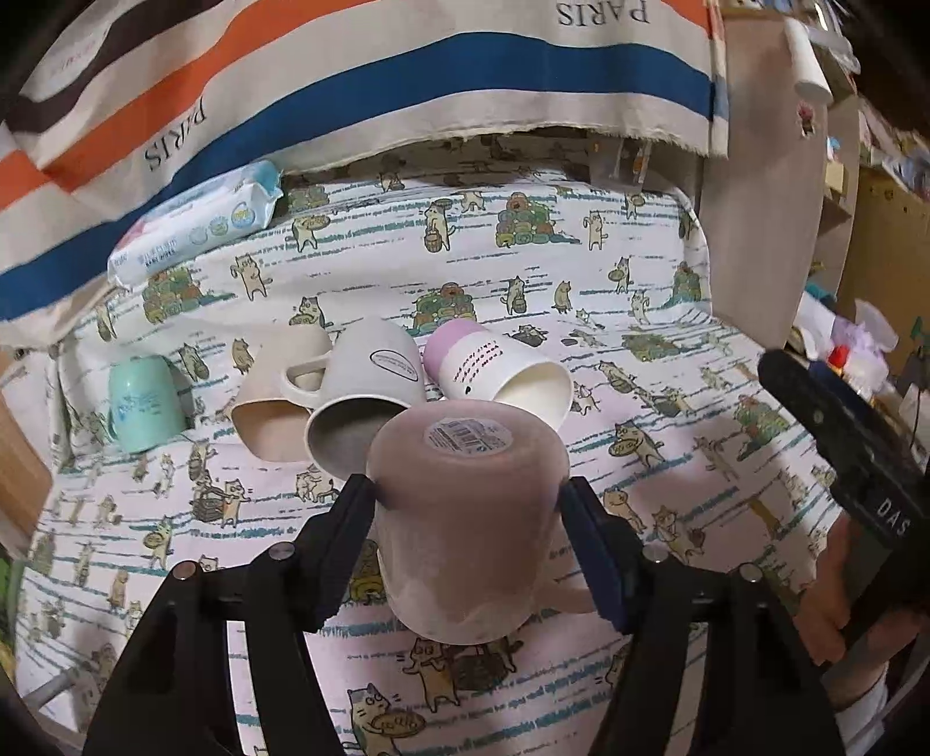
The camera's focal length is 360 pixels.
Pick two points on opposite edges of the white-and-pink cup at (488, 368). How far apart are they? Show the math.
Physical size: about 12.1 cm
Edges: (424, 348), (573, 395)
Size in pixels = sqrt((573 - 424)^2 + (395 - 348)^2) = 156 px
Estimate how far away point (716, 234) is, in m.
0.395
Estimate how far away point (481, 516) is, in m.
0.101
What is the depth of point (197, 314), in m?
0.295
